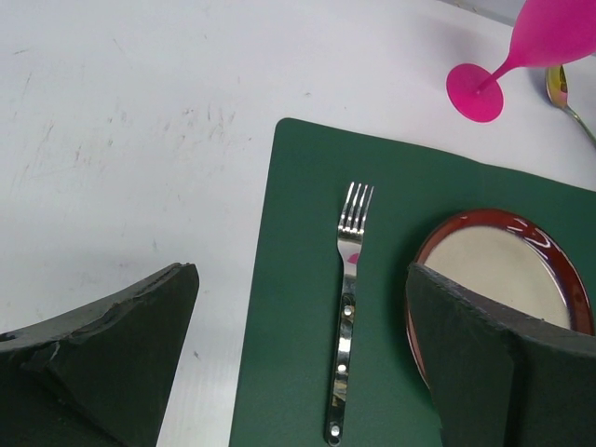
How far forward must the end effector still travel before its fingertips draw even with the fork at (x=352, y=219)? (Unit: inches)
About 5.4 inches.

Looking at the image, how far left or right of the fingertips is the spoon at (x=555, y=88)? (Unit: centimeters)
Right by 29.9 centimeters.

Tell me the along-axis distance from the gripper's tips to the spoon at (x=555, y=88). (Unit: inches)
About 12.6 inches.

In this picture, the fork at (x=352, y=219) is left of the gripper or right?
Right.

